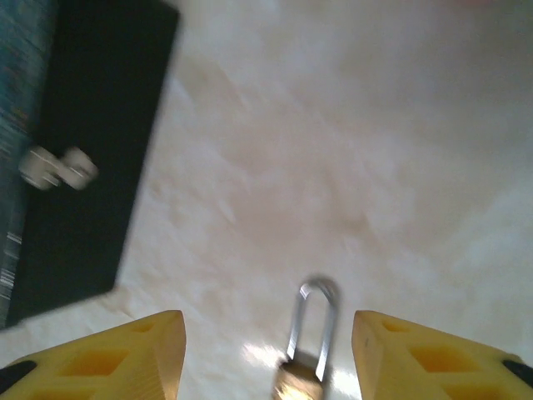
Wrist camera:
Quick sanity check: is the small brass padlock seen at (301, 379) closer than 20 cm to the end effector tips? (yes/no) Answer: Yes
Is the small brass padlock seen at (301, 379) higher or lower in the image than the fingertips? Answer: Lower
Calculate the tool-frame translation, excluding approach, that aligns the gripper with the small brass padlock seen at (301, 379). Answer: Right: 2.0 cm / down: 10.2 cm
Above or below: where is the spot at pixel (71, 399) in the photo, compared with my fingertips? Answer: Below
